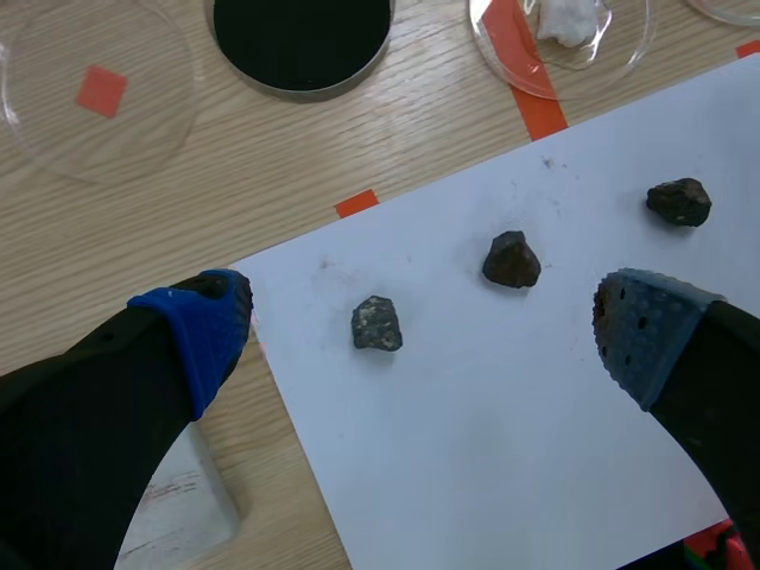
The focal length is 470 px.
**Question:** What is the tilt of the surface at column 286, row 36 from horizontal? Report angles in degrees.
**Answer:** 3

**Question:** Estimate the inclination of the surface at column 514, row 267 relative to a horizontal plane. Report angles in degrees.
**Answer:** 39

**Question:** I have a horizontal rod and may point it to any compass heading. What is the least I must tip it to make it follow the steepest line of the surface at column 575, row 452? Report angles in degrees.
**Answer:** 1

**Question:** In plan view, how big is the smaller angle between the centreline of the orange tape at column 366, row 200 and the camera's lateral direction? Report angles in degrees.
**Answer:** 27

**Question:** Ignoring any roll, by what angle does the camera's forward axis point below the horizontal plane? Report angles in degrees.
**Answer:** 87

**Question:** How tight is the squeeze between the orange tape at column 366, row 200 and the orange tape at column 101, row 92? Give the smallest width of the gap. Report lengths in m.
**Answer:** 0.11

